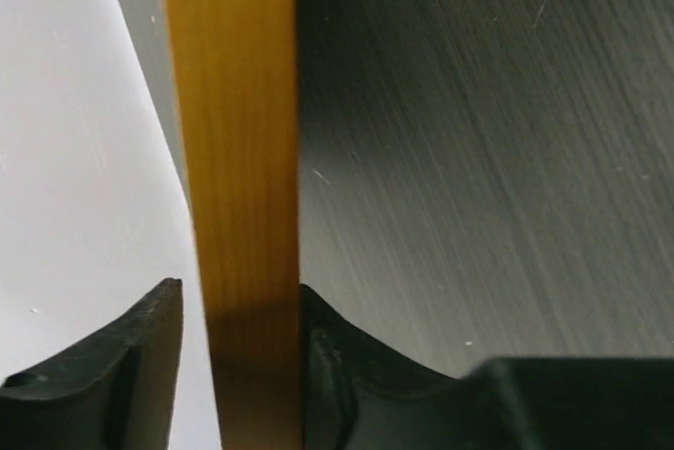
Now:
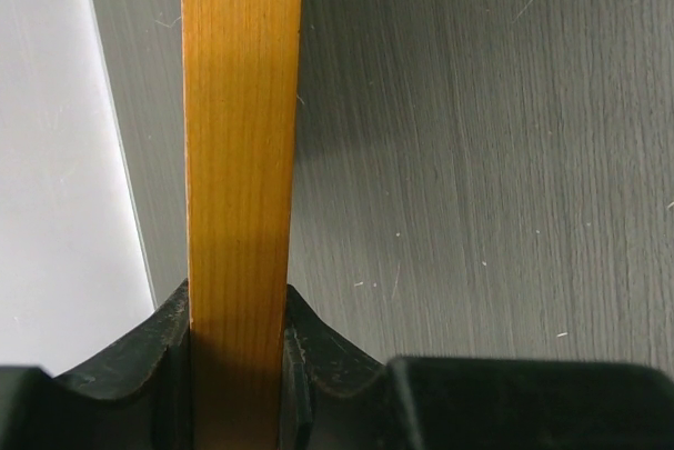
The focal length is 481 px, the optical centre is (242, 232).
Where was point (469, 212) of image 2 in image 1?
[553, 312]
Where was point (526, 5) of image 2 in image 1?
out of view
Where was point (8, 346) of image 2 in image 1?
out of view
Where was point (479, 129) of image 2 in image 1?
[531, 187]
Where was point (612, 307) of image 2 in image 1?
out of view
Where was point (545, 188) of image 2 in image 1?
[667, 269]
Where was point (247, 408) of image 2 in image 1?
moved
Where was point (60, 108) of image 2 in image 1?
[139, 224]
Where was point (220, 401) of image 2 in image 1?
moved
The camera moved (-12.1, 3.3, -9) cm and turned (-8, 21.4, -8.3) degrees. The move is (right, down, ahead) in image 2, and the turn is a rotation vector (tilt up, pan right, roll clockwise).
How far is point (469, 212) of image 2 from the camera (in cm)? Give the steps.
In image 1: (553, 312)
Lens distortion: small
With the camera's turn undone = (553, 312) rotated by (8, -21.4, 8.3) degrees = (330, 263)
Shift in x = 330 - 469 = -139 px
Pixels from centre = 330 - 242 = 88 px
Depth = (focal length * move right - pixels from centre * move ahead) / shift = (481 * (-12.1) - 88 * (-9)) / (-139) = (-5820.1 - (-792)) / (-139) = -5028.1 / (-139) = 36.2 cm
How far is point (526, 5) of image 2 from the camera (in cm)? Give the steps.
In image 1: out of view, so can't triangulate
Depth by eye: about 30.5 cm
